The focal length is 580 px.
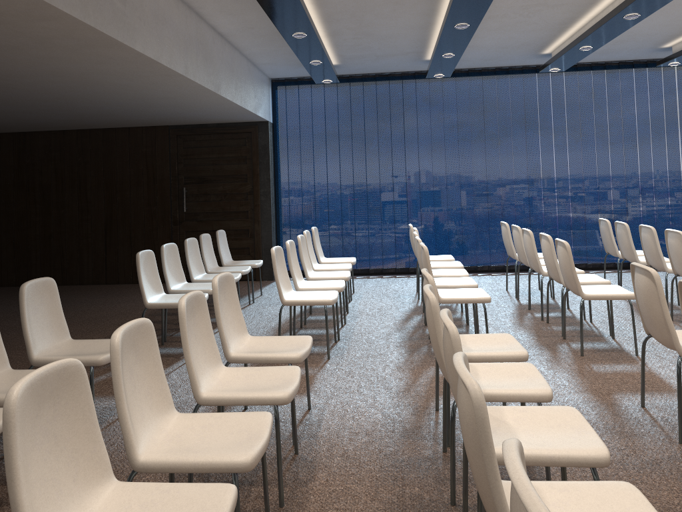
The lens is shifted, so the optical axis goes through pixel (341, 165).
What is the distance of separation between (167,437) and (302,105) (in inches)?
285

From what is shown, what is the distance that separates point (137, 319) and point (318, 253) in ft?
16.4

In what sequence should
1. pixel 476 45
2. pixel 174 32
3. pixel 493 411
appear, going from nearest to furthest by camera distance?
pixel 493 411
pixel 174 32
pixel 476 45

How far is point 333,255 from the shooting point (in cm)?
911

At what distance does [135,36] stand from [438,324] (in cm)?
307

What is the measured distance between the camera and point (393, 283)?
8.30 m

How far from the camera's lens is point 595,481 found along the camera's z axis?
1.78 meters

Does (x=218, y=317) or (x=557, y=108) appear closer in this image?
(x=218, y=317)

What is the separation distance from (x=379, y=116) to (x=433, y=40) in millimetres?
2164

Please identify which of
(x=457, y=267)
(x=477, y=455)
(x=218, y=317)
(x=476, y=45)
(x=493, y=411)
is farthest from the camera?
(x=476, y=45)

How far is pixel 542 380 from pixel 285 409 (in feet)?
5.61

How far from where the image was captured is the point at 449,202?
8.98 metres

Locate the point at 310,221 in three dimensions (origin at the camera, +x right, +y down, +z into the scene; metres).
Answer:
(-0.49, 0.88, 9.17)

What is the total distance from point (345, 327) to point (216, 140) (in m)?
4.36

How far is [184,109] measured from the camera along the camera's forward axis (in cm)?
743

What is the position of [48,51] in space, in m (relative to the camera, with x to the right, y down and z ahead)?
(-2.13, -0.83, 4.25)

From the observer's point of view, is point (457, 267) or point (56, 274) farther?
point (56, 274)

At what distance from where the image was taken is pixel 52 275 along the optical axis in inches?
363

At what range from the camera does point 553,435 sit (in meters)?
2.16

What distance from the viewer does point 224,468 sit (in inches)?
79.0

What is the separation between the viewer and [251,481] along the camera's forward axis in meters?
2.80

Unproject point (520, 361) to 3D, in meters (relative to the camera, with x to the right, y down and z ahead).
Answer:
(0.96, 1.05, 3.13)

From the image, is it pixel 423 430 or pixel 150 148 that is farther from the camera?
pixel 150 148
